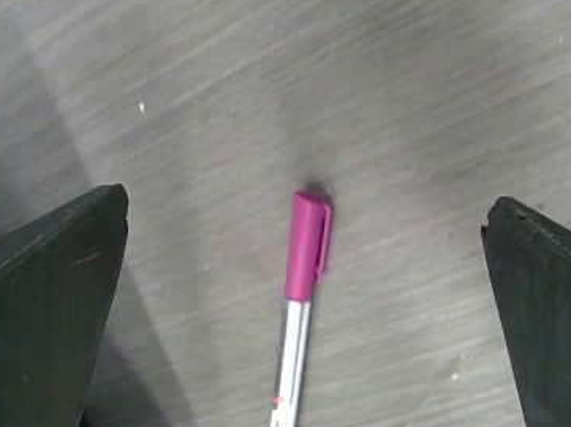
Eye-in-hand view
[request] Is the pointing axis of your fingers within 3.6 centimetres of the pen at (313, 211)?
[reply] No.
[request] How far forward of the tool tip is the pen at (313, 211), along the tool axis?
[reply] 44 millimetres along the approach axis.
